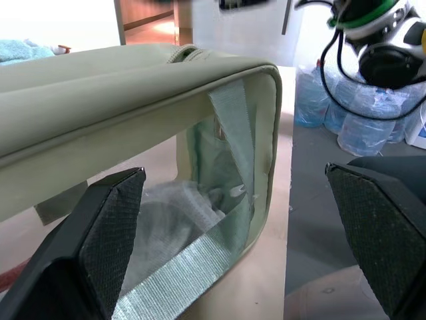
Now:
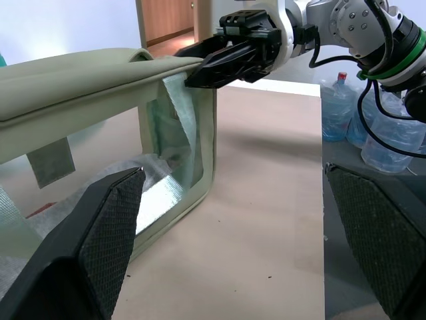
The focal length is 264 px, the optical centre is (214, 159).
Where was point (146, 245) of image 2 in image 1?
hidden
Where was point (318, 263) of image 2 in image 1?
[282, 229]
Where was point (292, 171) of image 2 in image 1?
hidden
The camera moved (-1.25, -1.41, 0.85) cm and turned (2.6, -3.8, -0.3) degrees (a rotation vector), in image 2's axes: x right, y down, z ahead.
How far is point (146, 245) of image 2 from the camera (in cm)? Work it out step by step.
In image 1: hidden, so can't triangulate
Depth by eye: about 24.2 cm
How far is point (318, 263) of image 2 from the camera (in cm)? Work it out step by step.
In image 1: (282, 229)
Lens distortion: small
Corrected for the turn = (282, 229) rotated by (-2.6, 3.8, 0.3) degrees = (302, 244)
Shift in y = 244 - 263 = -19 px
Pixels from centre = 244 - 159 = 85 px
Depth = (focal length * move down - pixels from centre * move ahead) / shift = (264 * (-1.41) - 85 * 0.85) / (-19) = (-372.24 - 72.25) / (-19) = -444.49 / (-19) = 23.4 cm
